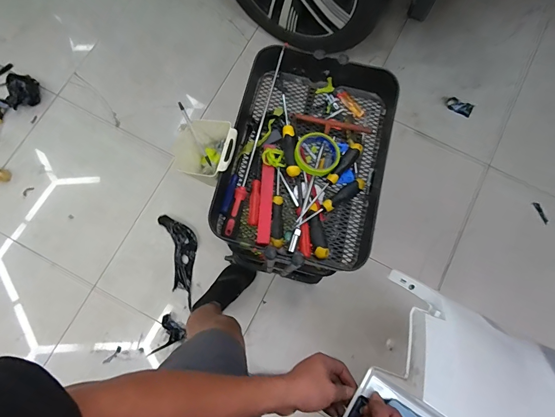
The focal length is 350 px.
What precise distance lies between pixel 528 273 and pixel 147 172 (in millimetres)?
1712

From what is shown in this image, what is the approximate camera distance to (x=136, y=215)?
1.431 metres

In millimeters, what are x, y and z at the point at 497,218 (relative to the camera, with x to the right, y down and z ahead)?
(976, 42, 1535)

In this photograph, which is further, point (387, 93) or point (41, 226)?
point (41, 226)

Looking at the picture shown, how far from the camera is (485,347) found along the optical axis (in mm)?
708

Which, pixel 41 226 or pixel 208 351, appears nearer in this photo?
pixel 208 351

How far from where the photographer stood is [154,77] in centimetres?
161.4

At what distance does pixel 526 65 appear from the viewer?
5.319 ft

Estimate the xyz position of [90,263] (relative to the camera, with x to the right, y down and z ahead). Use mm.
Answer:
(-752, 220, 1392)

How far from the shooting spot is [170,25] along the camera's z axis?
1.639 meters

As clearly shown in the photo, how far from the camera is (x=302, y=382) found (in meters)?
0.470

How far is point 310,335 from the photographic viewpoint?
1.277 meters

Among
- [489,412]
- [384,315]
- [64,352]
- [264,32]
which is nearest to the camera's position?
[489,412]

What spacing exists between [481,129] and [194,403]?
165.3cm

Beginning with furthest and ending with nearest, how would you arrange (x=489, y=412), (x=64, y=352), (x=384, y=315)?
(x=64, y=352)
(x=384, y=315)
(x=489, y=412)

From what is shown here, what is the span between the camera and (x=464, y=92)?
1548 mm

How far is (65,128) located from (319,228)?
4.525 ft

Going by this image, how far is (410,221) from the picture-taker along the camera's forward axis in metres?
1.328

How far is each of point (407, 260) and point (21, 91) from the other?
1.744 metres

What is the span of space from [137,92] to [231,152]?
1153mm

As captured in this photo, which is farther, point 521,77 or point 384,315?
point 521,77

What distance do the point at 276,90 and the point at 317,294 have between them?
793 millimetres

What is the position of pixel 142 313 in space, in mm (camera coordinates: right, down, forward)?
(-526, 406, 1345)
